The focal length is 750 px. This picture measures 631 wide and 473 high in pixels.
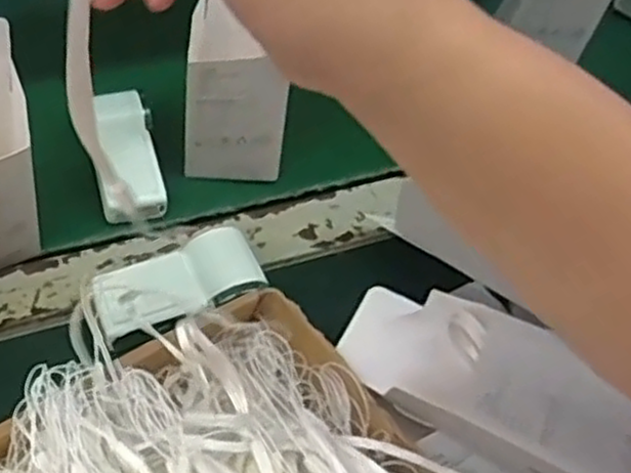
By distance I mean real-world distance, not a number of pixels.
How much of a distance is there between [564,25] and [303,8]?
1.583 ft

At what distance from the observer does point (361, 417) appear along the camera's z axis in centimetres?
37.0

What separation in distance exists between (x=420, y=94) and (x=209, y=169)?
0.300 metres

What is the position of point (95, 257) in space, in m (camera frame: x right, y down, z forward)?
(-0.130, 0.013, 0.433)

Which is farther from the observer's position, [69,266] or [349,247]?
[349,247]

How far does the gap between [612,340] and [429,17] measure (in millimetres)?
124

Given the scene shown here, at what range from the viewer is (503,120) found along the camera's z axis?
219mm

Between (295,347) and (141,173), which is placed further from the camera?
(141,173)

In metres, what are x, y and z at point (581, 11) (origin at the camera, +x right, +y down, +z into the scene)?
(0.188, -0.168, 0.606)

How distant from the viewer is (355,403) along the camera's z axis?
0.372m

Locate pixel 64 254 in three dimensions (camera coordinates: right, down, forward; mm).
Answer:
(-149, 12, 431)

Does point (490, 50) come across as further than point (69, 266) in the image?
No

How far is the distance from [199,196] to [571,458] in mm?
259

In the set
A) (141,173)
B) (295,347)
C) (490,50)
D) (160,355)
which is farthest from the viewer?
(141,173)

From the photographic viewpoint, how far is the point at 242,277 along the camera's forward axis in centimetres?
41.6

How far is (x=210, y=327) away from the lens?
35.0 cm

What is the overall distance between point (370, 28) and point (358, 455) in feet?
0.688

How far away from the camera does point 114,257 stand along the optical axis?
437 mm

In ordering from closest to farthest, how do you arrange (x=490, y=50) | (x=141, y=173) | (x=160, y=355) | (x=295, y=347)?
(x=490, y=50) → (x=160, y=355) → (x=295, y=347) → (x=141, y=173)

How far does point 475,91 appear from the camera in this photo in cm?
21.4

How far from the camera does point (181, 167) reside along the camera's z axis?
0.494m

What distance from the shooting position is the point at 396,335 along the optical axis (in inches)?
15.99

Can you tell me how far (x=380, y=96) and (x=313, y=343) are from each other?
193 mm
